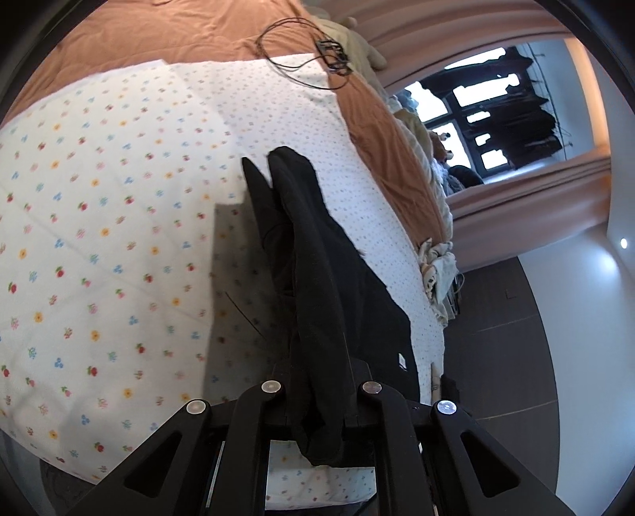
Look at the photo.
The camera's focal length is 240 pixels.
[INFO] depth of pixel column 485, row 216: 1.5 metres.
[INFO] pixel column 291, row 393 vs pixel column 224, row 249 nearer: Pixel column 291, row 393.
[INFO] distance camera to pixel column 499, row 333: 1.5 metres.
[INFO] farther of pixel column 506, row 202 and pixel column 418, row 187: Pixel column 506, row 202.
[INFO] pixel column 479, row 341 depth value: 1.6 metres.
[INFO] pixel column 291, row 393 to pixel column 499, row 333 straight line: 2.0 metres.
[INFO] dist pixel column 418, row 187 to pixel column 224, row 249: 0.9 metres.
